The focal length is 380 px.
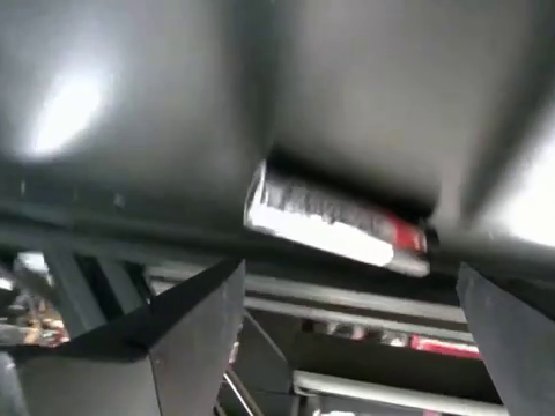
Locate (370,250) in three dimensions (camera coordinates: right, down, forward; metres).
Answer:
(0.027, 0.012, 0.106)

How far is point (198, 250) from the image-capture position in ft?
0.467

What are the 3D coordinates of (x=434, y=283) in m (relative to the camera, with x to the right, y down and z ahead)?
(0.057, 0.028, 0.131)

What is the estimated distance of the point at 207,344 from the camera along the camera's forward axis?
83 mm

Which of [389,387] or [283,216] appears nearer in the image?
[283,216]

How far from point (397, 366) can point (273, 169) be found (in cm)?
41.2

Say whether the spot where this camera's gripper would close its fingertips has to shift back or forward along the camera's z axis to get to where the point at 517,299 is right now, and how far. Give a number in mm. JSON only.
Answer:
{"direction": "back", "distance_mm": 34}

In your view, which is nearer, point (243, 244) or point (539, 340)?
point (539, 340)

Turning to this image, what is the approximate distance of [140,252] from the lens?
144mm

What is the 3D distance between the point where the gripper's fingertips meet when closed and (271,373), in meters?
0.381

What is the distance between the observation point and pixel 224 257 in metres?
0.141

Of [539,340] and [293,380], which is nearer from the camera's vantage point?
[539,340]

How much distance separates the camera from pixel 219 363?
0.297 ft

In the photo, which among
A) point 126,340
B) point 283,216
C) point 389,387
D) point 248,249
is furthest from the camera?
point 389,387

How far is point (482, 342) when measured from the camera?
0.284 ft

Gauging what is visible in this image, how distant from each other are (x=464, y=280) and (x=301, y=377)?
0.385 metres

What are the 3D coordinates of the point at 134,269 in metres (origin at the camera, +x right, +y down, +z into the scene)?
(-0.054, 0.024, 0.149)

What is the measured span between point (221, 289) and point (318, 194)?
3.6cm

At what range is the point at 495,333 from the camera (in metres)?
0.082

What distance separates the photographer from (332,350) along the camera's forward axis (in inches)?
17.40

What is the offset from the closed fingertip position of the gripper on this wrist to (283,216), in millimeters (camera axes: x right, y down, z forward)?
(-19, -18, -7)

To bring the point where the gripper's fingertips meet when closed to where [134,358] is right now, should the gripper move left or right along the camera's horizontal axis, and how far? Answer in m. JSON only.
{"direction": "left", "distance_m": 0.043}

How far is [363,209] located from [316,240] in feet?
0.053

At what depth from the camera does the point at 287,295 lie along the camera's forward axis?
0.144m

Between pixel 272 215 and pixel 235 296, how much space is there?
0.078 feet

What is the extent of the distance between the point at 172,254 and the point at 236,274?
1.97 inches

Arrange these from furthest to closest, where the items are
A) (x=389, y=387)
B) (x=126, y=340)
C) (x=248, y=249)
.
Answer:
(x=389, y=387), (x=248, y=249), (x=126, y=340)
